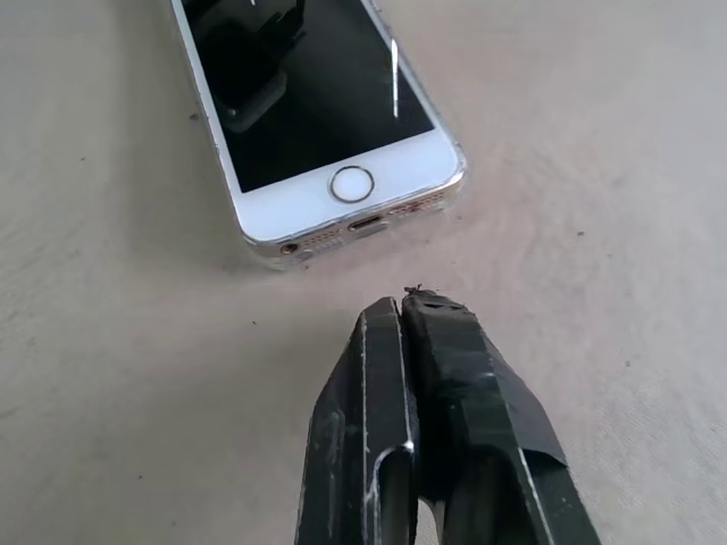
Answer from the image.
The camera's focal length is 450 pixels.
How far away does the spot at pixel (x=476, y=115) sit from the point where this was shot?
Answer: 13.0 centimeters
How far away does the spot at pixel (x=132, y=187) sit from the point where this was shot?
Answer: 12.4 centimeters
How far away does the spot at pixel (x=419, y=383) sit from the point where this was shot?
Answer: 6.8 centimeters
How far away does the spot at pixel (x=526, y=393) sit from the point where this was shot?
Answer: 6.4 centimeters
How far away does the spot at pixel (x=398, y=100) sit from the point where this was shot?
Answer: 11.7 centimeters
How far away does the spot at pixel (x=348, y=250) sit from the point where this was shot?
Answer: 11.8 centimeters
